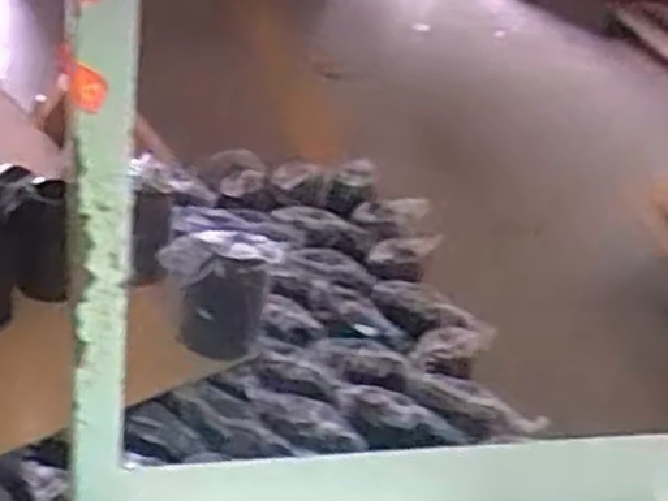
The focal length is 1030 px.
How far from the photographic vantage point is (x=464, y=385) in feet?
5.357

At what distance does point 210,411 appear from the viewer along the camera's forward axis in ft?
4.912

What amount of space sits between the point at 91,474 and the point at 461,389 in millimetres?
1036

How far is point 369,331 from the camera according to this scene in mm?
1716

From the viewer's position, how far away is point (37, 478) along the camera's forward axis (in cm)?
132.4

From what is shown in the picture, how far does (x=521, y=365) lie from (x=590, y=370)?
14.1 centimetres

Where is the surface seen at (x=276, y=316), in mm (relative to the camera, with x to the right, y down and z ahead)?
(-97, 110, 1696)

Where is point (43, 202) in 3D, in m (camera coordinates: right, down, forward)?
(-0.462, -0.077, 1.595)

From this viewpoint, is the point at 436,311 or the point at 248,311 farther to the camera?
the point at 436,311

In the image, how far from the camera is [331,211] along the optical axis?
198.4 centimetres

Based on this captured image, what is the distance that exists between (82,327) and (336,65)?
242.3 cm

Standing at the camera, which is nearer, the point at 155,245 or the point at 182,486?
the point at 182,486

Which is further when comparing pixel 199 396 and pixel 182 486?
pixel 199 396

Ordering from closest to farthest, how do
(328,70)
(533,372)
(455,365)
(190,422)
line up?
(190,422) < (455,365) < (533,372) < (328,70)

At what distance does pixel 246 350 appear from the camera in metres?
1.598

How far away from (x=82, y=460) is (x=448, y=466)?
36.7cm

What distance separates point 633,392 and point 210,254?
1.056 metres

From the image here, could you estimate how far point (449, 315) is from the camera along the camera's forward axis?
1.741 meters

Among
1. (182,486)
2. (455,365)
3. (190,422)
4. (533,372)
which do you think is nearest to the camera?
(182,486)

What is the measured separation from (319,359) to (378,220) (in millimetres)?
405

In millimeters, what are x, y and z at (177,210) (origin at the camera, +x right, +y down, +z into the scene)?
(-297, -76, 1929)

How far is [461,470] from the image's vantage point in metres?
0.891

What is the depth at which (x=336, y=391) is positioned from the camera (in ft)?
5.207
